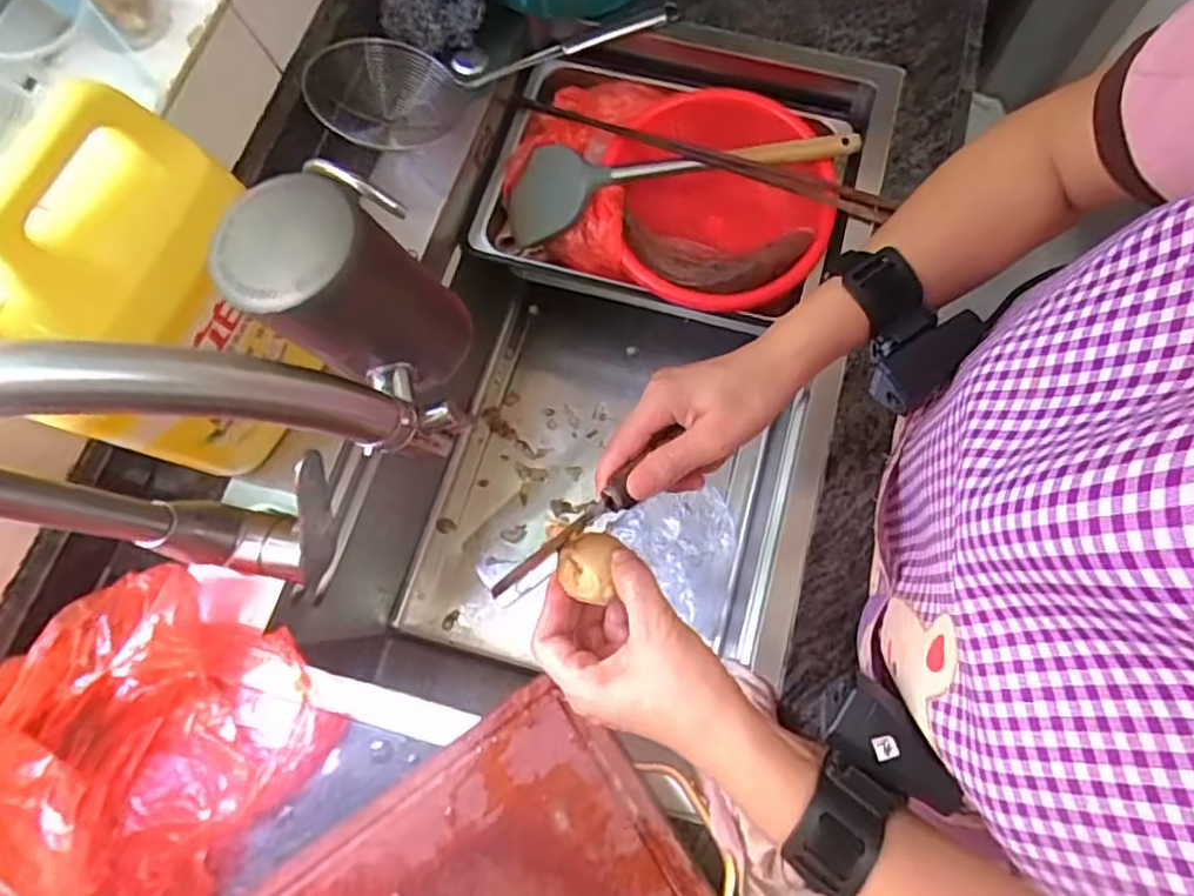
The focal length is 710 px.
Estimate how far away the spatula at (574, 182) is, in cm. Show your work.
Edge pixels: (511, 238), (859, 137)
True span ≈ 35.7 cm
Apparent span = √((859 - 511)² + (238 - 137)²) = 362 px
Distance = focal length × true span / apparent span = 710 × 35.7 / 362 = 70.0 cm
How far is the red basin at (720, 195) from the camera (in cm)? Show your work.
Edge pixels: (618, 220), (835, 220)
True span ≈ 22.0 cm
Apparent span = 835 - 618 = 217 px
Distance = focal length × true span / apparent span = 710 × 22.0 / 217 = 72.0 cm
